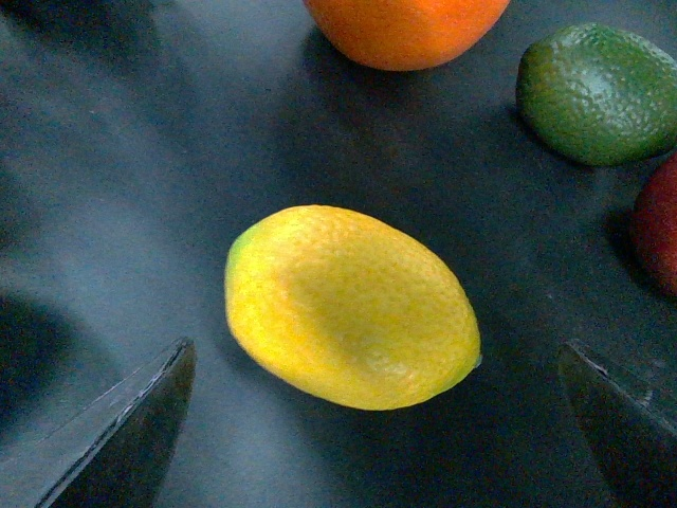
Prompt: Let me know the length of the lemon.
Response: Probably 3.2 inches.

Prompt: Which is closer: the lemon, the shelf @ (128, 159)?
Response: The lemon is in front.

Prompt: Measure the width of the lemon from the image.
Response: Approximately 2.2 inches.

Prompt: Quick one: depth of the orange?
Response: The depth is 6.6 inches.

